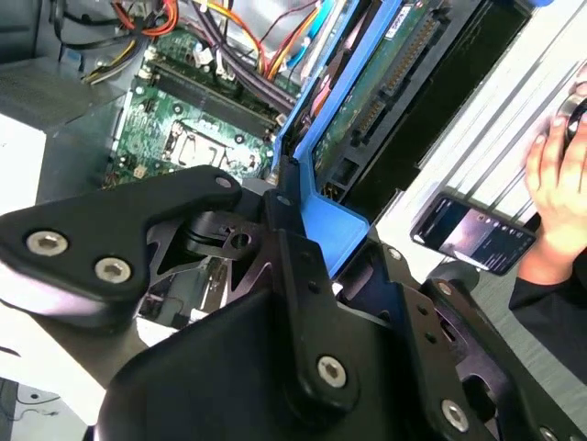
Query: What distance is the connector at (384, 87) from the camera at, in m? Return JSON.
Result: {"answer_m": 0.119}
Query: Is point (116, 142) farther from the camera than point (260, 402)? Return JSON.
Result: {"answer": true}
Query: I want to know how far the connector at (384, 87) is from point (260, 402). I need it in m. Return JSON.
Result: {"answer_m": 0.100}
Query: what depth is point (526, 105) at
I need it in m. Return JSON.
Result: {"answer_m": 0.410}
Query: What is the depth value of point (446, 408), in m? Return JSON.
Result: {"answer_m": 0.068}
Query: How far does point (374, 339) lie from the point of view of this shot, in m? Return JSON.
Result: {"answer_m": 0.086}
